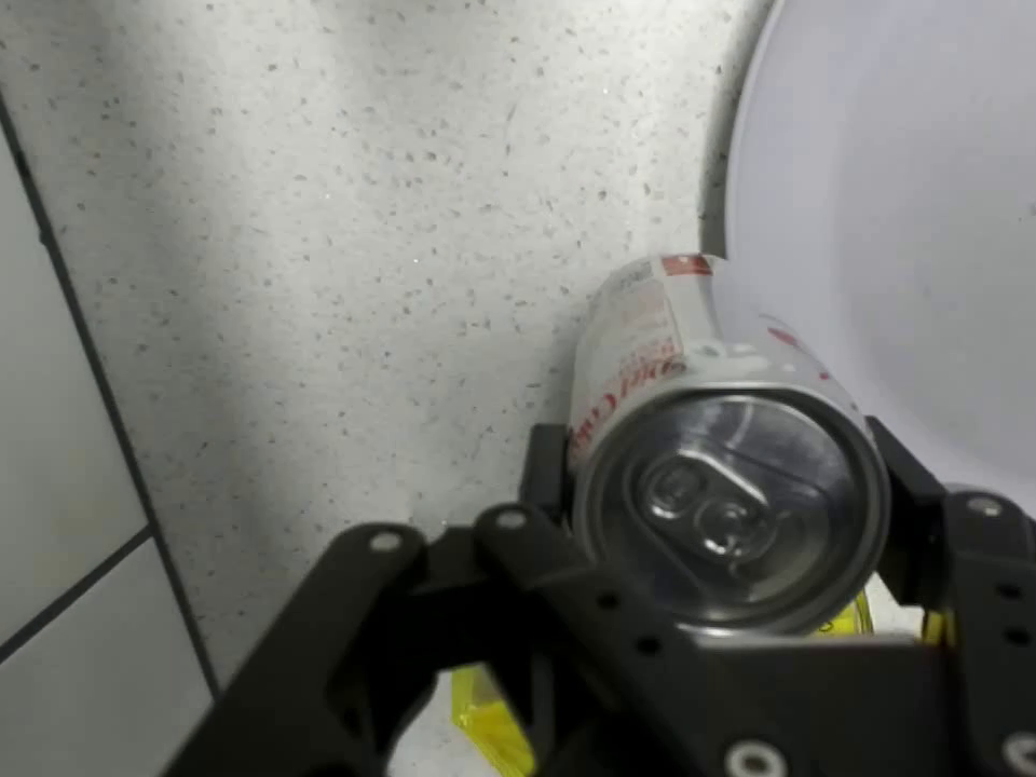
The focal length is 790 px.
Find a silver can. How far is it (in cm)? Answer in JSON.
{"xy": [721, 454], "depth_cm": 14.4}
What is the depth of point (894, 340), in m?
0.250
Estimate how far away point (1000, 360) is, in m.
0.247
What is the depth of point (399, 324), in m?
0.277
